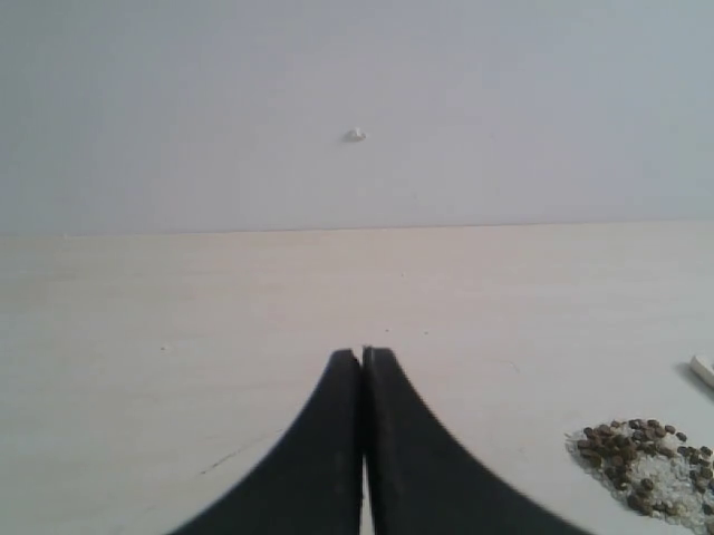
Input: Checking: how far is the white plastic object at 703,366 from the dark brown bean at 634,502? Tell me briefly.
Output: Around 0.194 metres.
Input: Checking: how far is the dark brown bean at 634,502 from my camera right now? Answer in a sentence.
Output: I'd estimate 0.365 metres.
